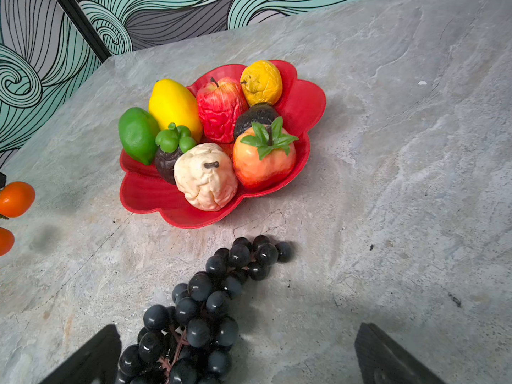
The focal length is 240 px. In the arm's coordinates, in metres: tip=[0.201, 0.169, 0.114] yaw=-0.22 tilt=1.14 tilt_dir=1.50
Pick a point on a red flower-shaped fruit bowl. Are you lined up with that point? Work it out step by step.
Red flower-shaped fruit bowl: pixel (303, 98)
Where the gripper would land, going straight down: (281, 364)
Gap right in the picture ≈ 0.061 m
Gap up in the picture ≈ 0.232 m
Picture right, in the arm's axes = (cos(yaw), sin(yaw)) = (cos(-0.22), sin(-0.22)) = (0.976, -0.218)
Picture up, in the arm's axes = (-sin(yaw), cos(yaw)) = (0.218, 0.976)
Move = gap right × picture right + gap up × picture up = 0.061 × (0.976, -0.218) + 0.232 × (0.218, 0.976) = (0.110, 0.213) m
Target = tip + move = (0.201, 0.169) + (0.110, 0.213) = (0.311, 0.382) m
Length of the move = √(0.110² + 0.213²) = 0.240 m
Lined up (within 0.02 m)? 0.240 ≥ 0.02, so no
